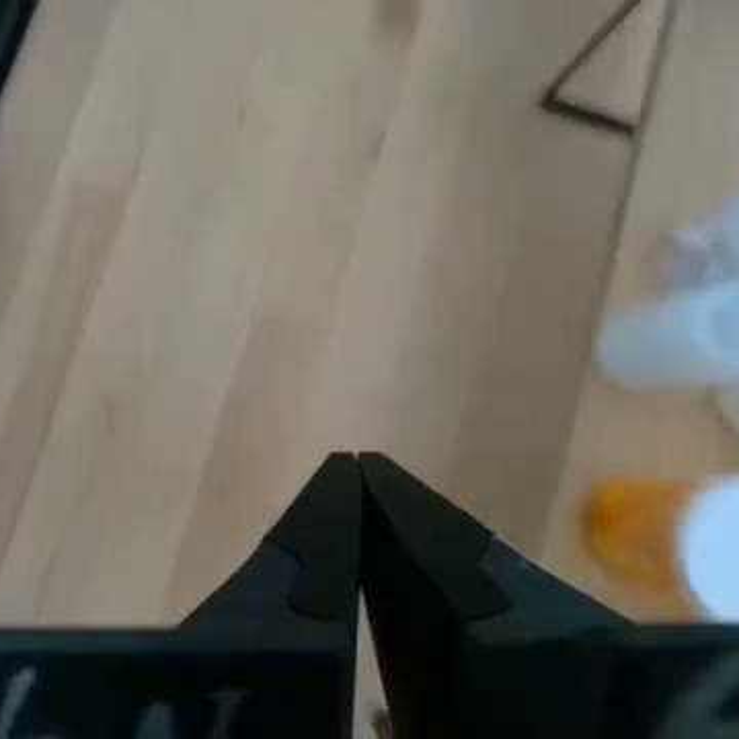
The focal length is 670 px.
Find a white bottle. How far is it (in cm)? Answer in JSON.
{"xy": [698, 339], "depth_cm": 21.1}
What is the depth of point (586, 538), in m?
0.259
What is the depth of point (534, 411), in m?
0.413
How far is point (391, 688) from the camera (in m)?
0.083
